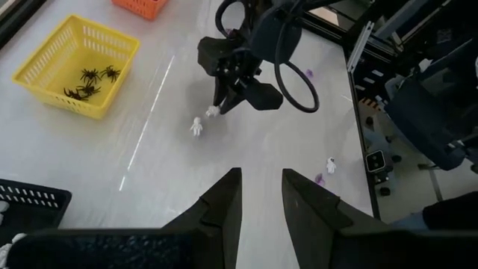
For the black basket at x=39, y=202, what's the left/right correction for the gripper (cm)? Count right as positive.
-25.7
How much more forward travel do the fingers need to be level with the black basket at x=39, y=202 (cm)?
14.9
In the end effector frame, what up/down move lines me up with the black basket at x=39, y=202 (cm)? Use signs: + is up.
-12.0
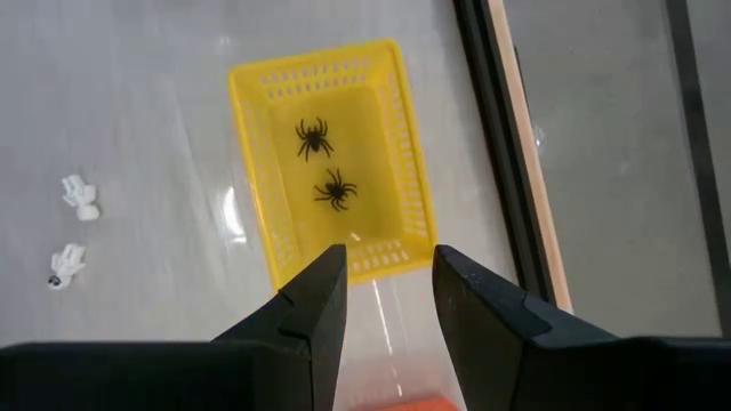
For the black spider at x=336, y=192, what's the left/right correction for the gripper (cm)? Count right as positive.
-3.2
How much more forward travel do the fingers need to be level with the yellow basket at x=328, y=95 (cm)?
20.0
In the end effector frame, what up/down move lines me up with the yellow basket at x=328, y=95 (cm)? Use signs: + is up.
3.4
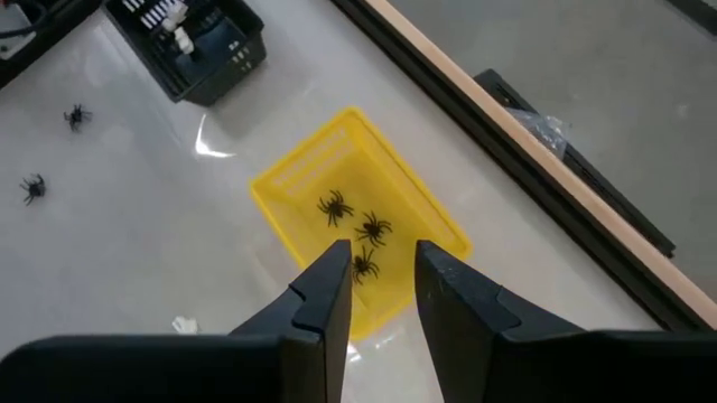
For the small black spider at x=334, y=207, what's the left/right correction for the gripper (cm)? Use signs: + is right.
-3.1
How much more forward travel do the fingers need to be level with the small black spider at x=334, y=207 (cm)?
21.8
